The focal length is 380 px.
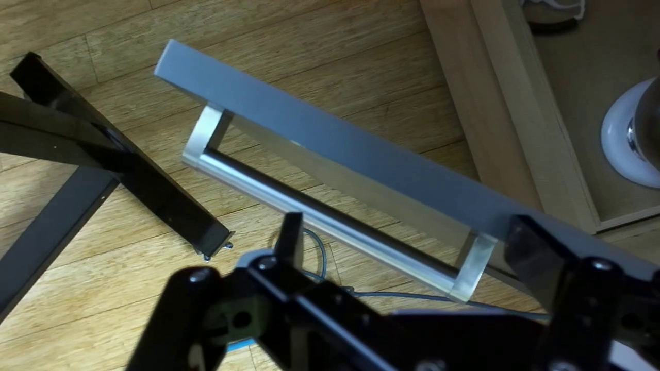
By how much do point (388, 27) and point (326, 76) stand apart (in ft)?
0.600

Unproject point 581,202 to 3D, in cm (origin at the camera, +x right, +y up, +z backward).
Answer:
(41.5, -2.6, -63.4)

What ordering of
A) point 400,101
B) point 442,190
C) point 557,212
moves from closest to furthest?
point 442,190
point 557,212
point 400,101

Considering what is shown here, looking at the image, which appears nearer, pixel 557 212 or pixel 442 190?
pixel 442 190

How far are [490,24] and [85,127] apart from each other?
0.809m

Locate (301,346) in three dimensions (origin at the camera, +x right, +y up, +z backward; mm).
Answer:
(-8, -41, -98)

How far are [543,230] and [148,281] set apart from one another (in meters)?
0.967

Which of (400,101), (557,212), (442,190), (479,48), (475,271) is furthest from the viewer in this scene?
(400,101)

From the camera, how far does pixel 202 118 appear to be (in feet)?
0.671

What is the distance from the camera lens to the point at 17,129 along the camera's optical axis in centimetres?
53.6

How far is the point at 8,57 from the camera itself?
98.8cm

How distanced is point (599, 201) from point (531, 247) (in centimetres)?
67.6

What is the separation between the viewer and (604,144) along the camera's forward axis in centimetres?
68.6

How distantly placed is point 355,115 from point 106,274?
72.2cm

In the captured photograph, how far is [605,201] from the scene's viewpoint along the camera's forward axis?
67.9cm

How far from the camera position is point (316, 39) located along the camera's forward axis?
2.983 ft

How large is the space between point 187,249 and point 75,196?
27.1 cm

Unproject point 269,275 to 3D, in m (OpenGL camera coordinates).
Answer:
(-0.018, -0.026, -0.110)

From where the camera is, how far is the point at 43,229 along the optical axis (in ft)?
2.812

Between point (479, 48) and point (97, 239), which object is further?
point (97, 239)

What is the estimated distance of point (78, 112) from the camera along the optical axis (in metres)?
0.841

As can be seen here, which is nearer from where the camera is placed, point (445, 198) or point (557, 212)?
point (445, 198)

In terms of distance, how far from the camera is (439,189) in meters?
0.166
